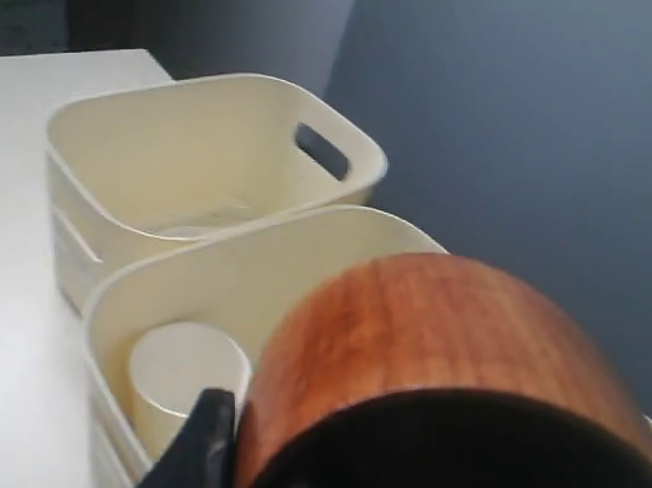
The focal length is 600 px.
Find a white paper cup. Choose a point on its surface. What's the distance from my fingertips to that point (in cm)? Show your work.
Where the fingertips would meet: pixel (253, 429), depth ≈ 12.0 cm
White paper cup: pixel (180, 359), depth ≈ 38.2 cm
Ahead = object depth − fingertip depth = 38.2 − 12.0 = 26.2 cm
Right of the fingertips ≈ -4.8 cm
Down from the fingertips ≈ 2.5 cm
Distance = √(ahead² + right² + down²) = √(26.2² + (-4.8)² + 2.5²) = 26.8 cm
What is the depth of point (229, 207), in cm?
62.3
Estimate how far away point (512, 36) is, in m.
0.71
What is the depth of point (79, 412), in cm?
43.0
